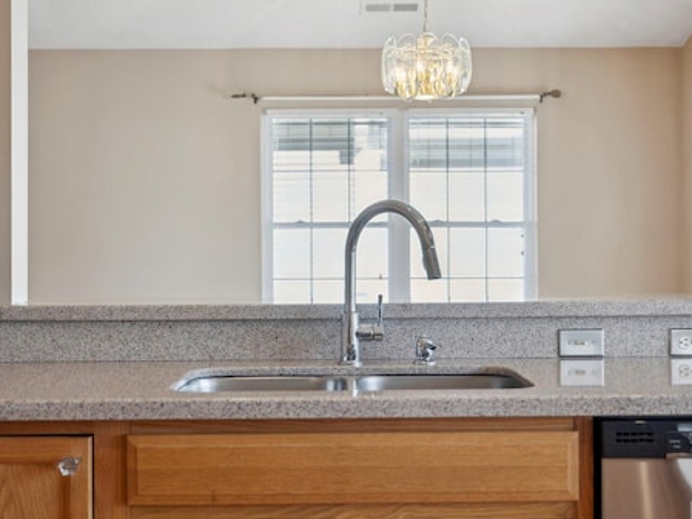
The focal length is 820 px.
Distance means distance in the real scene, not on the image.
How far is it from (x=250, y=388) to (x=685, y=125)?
15.3 feet

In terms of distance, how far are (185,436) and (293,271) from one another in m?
4.27

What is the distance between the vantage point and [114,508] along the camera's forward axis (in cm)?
142

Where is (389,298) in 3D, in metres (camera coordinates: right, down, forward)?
(0.30, 0.27, 5.66)

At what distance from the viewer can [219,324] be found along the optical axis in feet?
6.42

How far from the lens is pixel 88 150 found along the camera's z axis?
558 cm

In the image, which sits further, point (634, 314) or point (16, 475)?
point (634, 314)

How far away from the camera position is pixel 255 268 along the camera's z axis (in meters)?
5.61

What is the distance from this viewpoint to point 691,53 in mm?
5493

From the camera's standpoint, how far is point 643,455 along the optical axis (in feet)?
4.56

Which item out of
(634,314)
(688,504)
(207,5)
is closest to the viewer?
(688,504)

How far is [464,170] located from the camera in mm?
5657

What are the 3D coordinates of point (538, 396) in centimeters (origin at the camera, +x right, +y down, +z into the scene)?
(33, 24, 140)

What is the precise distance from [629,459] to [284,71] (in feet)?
15.2

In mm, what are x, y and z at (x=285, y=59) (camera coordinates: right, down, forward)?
(-410, -1368, 5624)

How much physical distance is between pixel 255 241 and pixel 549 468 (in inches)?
171

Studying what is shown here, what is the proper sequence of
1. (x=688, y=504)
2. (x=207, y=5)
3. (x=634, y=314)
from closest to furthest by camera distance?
1. (x=688, y=504)
2. (x=634, y=314)
3. (x=207, y=5)

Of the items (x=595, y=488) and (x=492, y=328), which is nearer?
(x=595, y=488)

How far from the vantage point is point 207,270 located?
18.4 feet

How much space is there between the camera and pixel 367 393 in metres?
1.45

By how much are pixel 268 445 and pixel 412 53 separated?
276 centimetres

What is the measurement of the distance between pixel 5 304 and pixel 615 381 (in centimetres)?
138

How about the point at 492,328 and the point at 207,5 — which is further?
the point at 207,5
